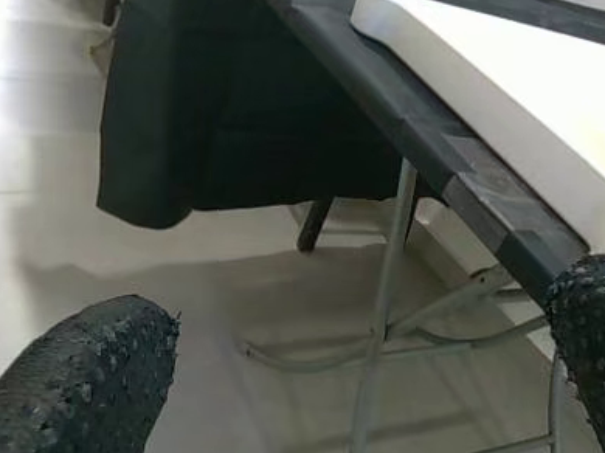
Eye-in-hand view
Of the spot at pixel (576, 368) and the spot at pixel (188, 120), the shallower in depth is the spot at pixel (576, 368).
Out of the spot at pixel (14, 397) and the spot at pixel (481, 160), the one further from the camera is the spot at pixel (481, 160).
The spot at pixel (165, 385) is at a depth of 4.0 in.
